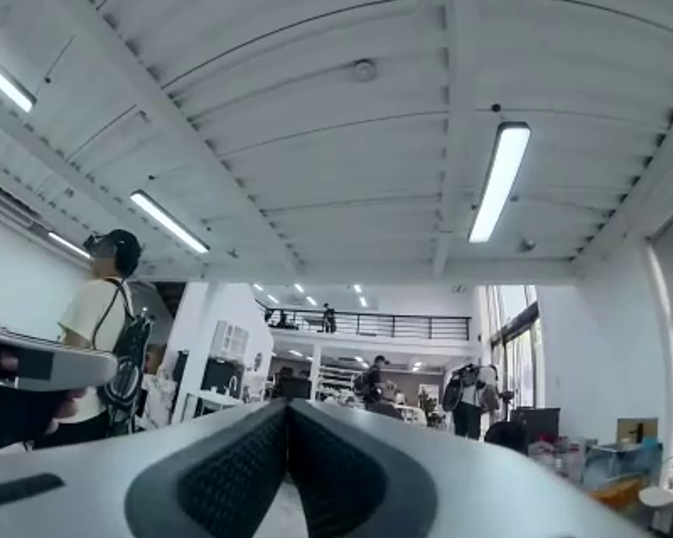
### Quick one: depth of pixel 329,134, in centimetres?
181.2

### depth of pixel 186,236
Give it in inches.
107.0

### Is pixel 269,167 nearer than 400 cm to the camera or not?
yes

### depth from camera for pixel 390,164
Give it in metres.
2.041

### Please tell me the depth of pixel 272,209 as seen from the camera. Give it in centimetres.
273.1

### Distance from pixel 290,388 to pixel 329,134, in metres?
3.408

